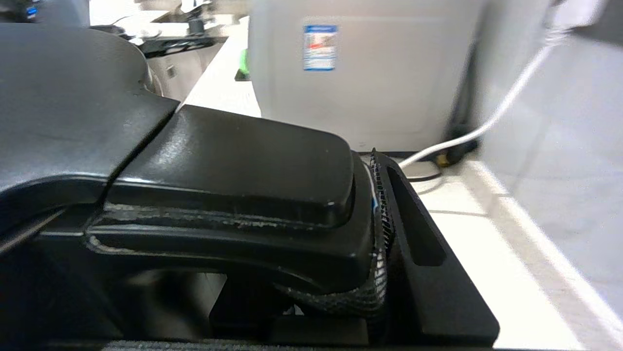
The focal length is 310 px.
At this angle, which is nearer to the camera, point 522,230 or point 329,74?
point 522,230

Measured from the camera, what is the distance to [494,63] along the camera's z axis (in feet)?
1.582

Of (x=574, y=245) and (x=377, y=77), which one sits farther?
(x=377, y=77)

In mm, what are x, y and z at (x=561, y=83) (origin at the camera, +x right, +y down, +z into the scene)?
(299, -115, 373)

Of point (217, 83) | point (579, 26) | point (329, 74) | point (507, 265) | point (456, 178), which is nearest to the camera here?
point (579, 26)

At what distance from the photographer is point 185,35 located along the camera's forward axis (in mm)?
1382

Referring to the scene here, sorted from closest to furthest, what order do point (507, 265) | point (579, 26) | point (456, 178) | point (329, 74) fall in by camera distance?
point (579, 26) < point (507, 265) < point (329, 74) < point (456, 178)

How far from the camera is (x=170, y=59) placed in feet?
4.858

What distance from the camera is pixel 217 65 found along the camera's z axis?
1051 millimetres

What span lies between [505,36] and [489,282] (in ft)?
1.157

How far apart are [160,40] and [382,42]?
1.212m

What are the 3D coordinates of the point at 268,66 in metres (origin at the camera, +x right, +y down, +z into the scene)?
(-0.068, -0.171, 0.473)

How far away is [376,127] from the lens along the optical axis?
551 mm

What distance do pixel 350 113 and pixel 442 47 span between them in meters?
0.172

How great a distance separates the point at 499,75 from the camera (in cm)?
47.6

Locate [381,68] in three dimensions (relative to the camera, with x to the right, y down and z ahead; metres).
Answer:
(0.106, -0.173, 0.487)

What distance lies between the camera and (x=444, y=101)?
53.0cm

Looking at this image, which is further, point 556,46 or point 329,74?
point 329,74

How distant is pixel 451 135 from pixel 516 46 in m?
0.166

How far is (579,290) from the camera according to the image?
13.18 inches

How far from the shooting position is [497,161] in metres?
0.487

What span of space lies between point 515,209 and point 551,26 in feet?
0.764

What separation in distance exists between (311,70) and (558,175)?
0.356 meters
